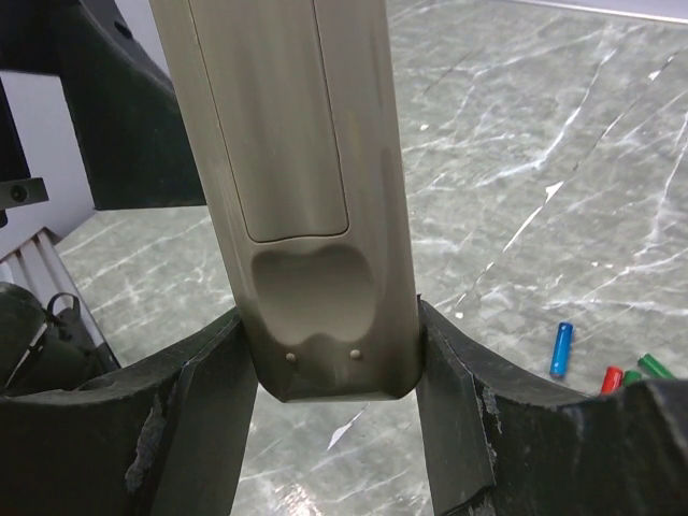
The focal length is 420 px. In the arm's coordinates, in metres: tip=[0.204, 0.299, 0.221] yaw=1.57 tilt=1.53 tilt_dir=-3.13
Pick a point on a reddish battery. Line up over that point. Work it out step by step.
Reddish battery: pixel (615, 375)
Going straight down, the gripper lands at: (336, 308)
Error right in the picture: about 0.133 m
Error up in the picture: about 0.037 m (measured parallel to the ground, though from here the point appears below the landing spot)
Picture right, in the arm's axes = (cos(yaw), sin(yaw)) = (cos(1.57), sin(1.57)) = (0.001, 1.000)
Picture up, in the arm's axes = (-sin(yaw), cos(yaw)) = (-1.000, 0.001)
Move = error right * picture right + error up * picture up = 0.133 * (0.001, 1.000) + 0.037 * (-1.000, 0.001) = (-0.037, 0.133) m
Target = tip + move = (0.204, 0.299) + (-0.037, 0.133) = (0.167, 0.432) m
Length of the move = sqrt((-0.037)^2 + 0.133^2) = 0.138 m
Lined up before moving (within 0.02 m)? 0.138 >= 0.02, so no
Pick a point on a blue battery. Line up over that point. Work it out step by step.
Blue battery: pixel (564, 335)
Going straight down, the gripper lands at: (336, 308)
Error right in the picture: about 0.109 m
Error up in the picture: about 0.072 m (measured parallel to the ground, though from here the point appears below the landing spot)
Picture right, in the arm's axes = (cos(yaw), sin(yaw)) = (cos(1.57), sin(1.57)) = (0.001, 1.000)
Picture up, in the arm's axes = (-sin(yaw), cos(yaw)) = (-1.000, 0.001)
Move = error right * picture right + error up * picture up = 0.109 * (0.001, 1.000) + 0.072 * (-1.000, 0.001) = (-0.072, 0.109) m
Target = tip + move = (0.204, 0.299) + (-0.072, 0.109) = (0.132, 0.408) m
Length of the move = sqrt((-0.072)^2 + 0.109^2) = 0.131 m
Lined up before moving (within 0.02 m)? 0.131 >= 0.02, so no
